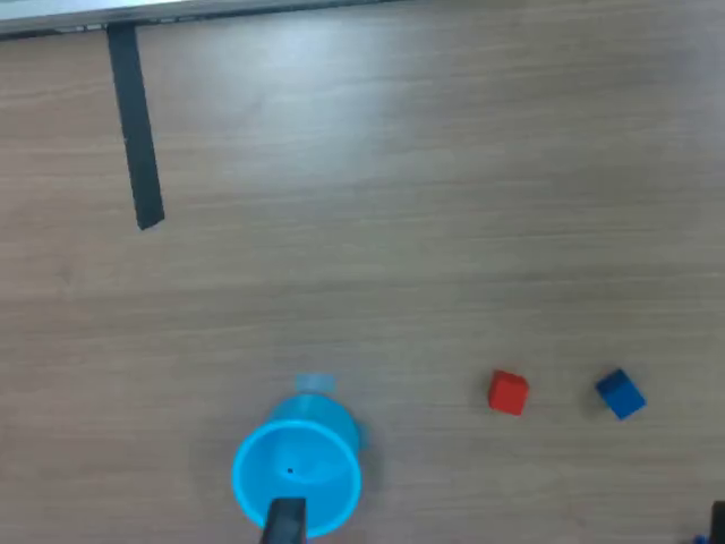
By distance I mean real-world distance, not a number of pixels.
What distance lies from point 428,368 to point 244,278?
6.78 inches

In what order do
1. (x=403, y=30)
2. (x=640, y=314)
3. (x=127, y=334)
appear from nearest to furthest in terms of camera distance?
(x=403, y=30), (x=640, y=314), (x=127, y=334)

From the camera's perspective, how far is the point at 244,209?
1.847 ft

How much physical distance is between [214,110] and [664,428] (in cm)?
44.7

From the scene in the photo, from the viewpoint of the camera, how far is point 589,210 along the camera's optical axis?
1.774 ft

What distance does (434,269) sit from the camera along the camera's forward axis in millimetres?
561

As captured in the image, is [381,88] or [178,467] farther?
[178,467]

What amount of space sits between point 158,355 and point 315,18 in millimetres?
306

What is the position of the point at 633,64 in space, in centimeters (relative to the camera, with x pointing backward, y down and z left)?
(-51.4, -15.5, -20.0)

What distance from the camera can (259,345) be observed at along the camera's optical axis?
588 millimetres

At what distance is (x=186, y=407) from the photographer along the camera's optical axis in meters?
0.61

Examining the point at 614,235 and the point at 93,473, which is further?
the point at 93,473

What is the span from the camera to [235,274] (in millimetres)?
576

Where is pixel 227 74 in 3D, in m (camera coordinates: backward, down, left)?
(-0.540, -0.155, 0.104)

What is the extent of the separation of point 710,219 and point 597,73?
0.467 ft

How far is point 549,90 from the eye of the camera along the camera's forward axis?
0.52m

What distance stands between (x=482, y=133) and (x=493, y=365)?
0.19m

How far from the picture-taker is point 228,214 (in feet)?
1.85

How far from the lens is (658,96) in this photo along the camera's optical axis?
0.52 meters

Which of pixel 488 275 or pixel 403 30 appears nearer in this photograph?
pixel 403 30

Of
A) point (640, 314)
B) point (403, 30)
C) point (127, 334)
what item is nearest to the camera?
point (403, 30)

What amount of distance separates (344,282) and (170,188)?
161 millimetres

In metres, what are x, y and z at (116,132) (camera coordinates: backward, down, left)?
(-0.557, -0.114, 0.196)
